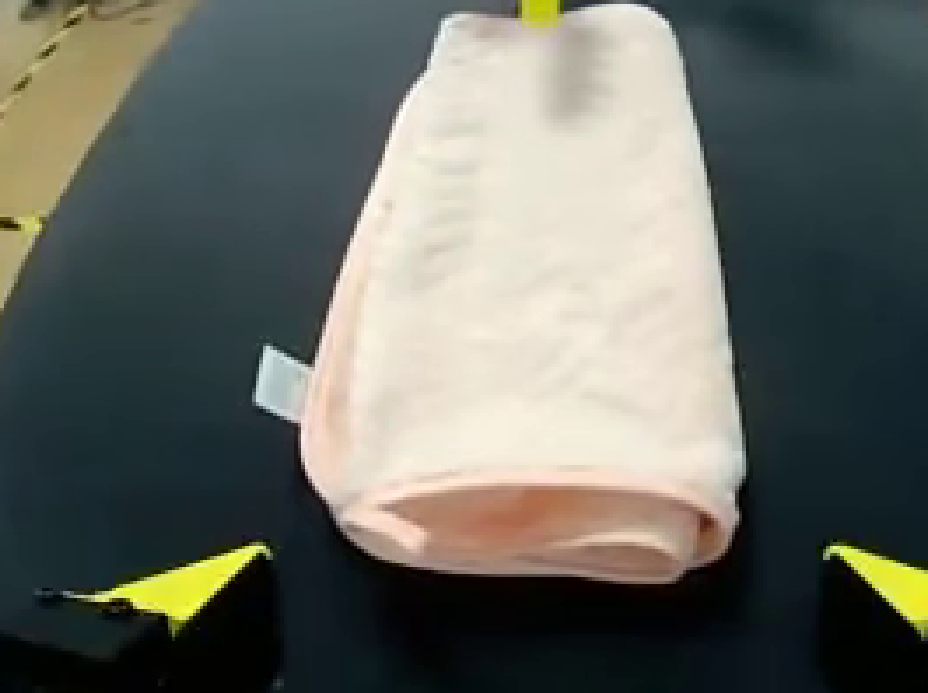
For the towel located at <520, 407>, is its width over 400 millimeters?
No.
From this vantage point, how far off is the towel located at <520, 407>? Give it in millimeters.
289
